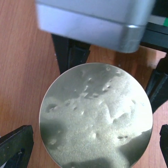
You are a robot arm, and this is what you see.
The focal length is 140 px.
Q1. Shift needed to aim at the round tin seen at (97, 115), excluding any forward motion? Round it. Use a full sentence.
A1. Before approaching the round tin seen at (97, 115), the arm must first move 0 centimeters right and 1 centimeter up.

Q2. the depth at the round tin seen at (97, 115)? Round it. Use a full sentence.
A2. Measured from the camera, the round tin seen at (97, 115) is 10 centimeters away.

